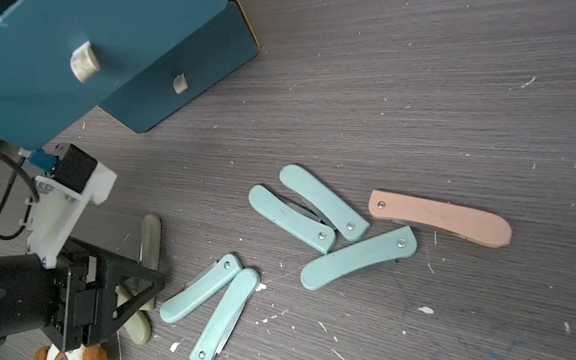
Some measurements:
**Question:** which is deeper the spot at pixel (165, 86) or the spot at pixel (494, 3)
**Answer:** spot at pixel (165, 86)

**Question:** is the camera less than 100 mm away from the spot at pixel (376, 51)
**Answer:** No

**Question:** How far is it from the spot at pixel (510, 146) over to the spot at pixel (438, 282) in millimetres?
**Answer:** 114

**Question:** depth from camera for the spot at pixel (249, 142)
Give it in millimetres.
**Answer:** 358

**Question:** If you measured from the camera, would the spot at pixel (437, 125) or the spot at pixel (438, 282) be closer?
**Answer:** spot at pixel (438, 282)

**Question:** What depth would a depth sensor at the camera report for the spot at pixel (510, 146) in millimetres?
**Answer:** 269

